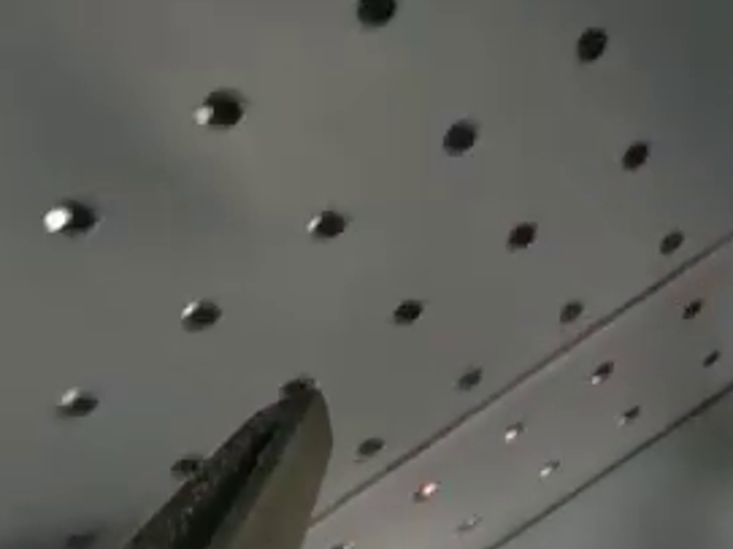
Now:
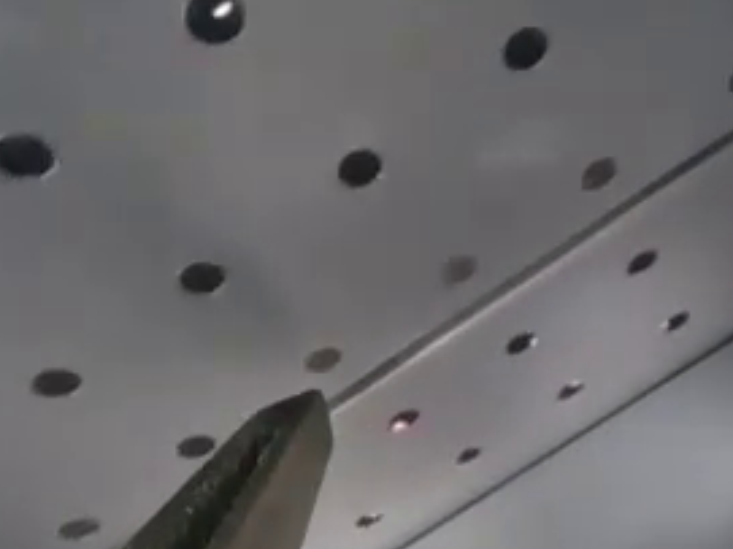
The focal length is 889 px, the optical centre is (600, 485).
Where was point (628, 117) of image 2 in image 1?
[594, 271]
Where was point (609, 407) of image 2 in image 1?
[581, 481]
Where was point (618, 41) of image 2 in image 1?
[586, 224]
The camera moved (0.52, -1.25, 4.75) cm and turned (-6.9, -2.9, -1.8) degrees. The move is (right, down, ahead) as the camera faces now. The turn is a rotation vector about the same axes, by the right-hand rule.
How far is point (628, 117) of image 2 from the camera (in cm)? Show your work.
In image 1: (594, 271)
Lens distortion: small
With the camera's turn undone = (594, 271) rotated by (6.9, 2.9, 1.8) degrees = (648, 154)
Disparity in y = 154 - 117 = 37 px
Pixels from centre = 154 - 485 = -331 px
Depth = (focal length * move down - pixels from centre * move ahead) / disparity = (889 * (-1.25) - (-331) * 4.75) / 37 = (-1111.25 - (-1572.25)) / 37 = 461 / 37 = 12.5 cm
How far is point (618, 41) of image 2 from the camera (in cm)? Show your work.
In image 1: (586, 224)
Lens distortion: small
With the camera's turn undone = (586, 224) rotated by (6.9, 2.9, 1.8) degrees = (642, 103)
Disparity in y = 103 - 41 = 62 px
Pixels from centre = 103 - 485 = -382 px
Depth = (focal length * move down - pixels from centre * move ahead) / disparity = (889 * (-1.25) - (-382) * 4.75) / 62 = (-1111.25 - (-1814.5)) / 62 = 703.25 / 62 = 11.3 cm
